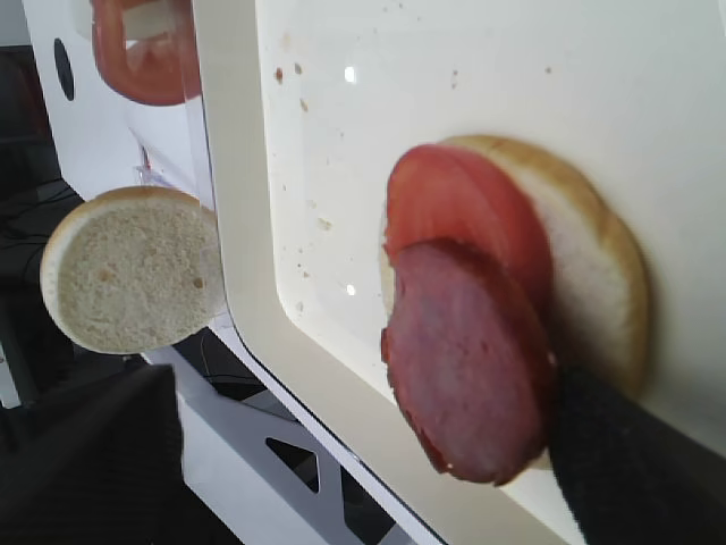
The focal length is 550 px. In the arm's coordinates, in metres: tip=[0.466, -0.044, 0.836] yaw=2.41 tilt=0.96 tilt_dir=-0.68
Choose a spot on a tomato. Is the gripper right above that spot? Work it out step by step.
Tomato: pixel (455, 209)
Going straight down, the gripper lands at: (449, 369)
Error right in the picture ≈ -0.015 m
Error up in the picture ≈ 0.033 m
Picture right, in the arm's axes = (cos(yaw), sin(yaw)) = (cos(2.41), sin(2.41)) = (-0.744, 0.668)
Picture up, in the arm's axes = (-sin(yaw), cos(yaw)) = (-0.668, -0.744)
Move = error right × picture right + error up × picture up = -0.015 × (-0.744, 0.668) + 0.033 × (-0.668, -0.744) = (-0.011, -0.035) m
Goal = tip + move = (0.466, -0.044) + (-0.011, -0.035) = (0.455, -0.079) m
Length of the move = √((-0.011)² + (-0.035)²) = 0.037 m
Lined up (within 0.02 m)? 0.037 ≥ 0.02, so no
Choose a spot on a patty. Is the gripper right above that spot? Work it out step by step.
Patty: pixel (471, 362)
Going straight down, the gripper lands at: (449, 369)
Error right in the picture ≈ 0.007 m
Error up in the picture ≈ 0.005 m
Picture right, in the arm's axes = (cos(yaw), sin(yaw)) = (cos(2.41), sin(2.41)) = (-0.744, 0.668)
Picture up, in the arm's axes = (-sin(yaw), cos(yaw)) = (-0.668, -0.744)
Move = error right × picture right + error up × picture up = 0.007 × (-0.744, 0.668) + 0.005 × (-0.668, -0.744) = (-0.009, 0.001) m
Goal = tip + move = (0.466, -0.044) + (-0.009, 0.001) = (0.457, -0.043) m
Length of the move = √((-0.009)² + 0.001²) = 0.009 m
Lined up (within 0.02 m)? 0.009 < 0.02, so yes
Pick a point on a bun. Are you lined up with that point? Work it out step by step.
Bun: pixel (597, 274)
Going straight down, the gripper lands at: (449, 369)
Error right in the picture ≈ 0.018 m
Error up in the picture ≈ 0.025 m
Picture right, in the arm's axes = (cos(yaw), sin(yaw)) = (cos(2.41), sin(2.41)) = (-0.744, 0.668)
Picture up, in the arm's axes = (-sin(yaw), cos(yaw)) = (-0.668, -0.744)
Move = error right × picture right + error up × picture up = 0.018 × (-0.744, 0.668) + 0.025 × (-0.668, -0.744) = (-0.030, -0.007) m
Goal = tip + move = (0.466, -0.044) + (-0.030, -0.007) = (0.436, -0.051) m
Length of the move = √((-0.030)² + (-0.007)²) = 0.031 m
Lined up (within 0.02 m)? 0.031 ≥ 0.02, so no
